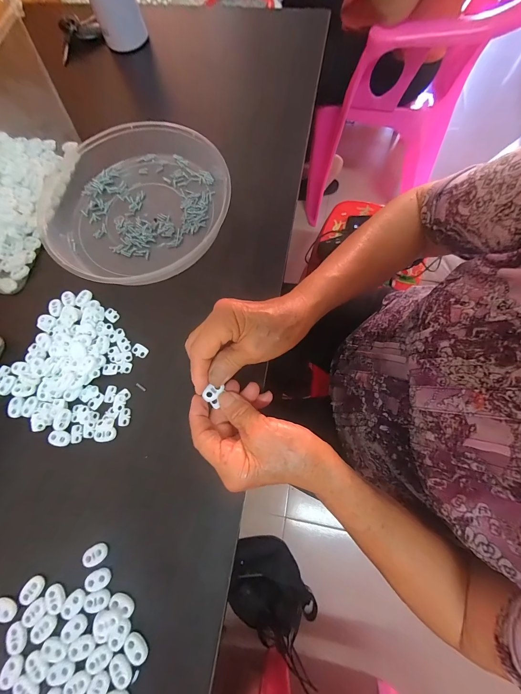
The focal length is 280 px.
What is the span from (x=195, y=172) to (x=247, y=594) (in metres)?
1.063

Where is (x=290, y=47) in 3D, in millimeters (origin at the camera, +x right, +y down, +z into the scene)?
(61, -610, 570)

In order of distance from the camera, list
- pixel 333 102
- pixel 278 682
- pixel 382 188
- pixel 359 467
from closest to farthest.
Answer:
pixel 359 467
pixel 278 682
pixel 333 102
pixel 382 188

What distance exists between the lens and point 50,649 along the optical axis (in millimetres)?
239

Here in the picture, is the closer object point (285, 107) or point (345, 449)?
point (345, 449)

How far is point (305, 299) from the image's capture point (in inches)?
9.80

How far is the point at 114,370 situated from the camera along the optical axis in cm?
31.3

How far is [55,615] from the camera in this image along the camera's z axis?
0.809 ft

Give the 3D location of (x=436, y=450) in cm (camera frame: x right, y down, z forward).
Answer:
(14.9, 8.8, 23.7)

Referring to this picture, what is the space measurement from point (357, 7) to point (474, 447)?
110.2cm

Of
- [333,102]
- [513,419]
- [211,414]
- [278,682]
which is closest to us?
[513,419]

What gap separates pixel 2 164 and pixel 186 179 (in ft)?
0.900

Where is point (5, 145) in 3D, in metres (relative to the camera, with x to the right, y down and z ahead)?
(-0.380, -0.301, 0.417)

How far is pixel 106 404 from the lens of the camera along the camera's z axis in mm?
302

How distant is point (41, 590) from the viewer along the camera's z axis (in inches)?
10.00

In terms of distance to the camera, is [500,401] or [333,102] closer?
[500,401]

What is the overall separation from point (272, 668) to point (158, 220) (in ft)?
3.800

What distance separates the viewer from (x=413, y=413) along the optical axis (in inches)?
10.47

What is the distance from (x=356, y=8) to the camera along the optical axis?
28.95 inches

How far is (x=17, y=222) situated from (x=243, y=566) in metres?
0.994

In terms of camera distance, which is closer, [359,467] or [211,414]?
[211,414]

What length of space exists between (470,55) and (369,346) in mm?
1003

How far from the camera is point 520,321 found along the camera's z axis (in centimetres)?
19.0
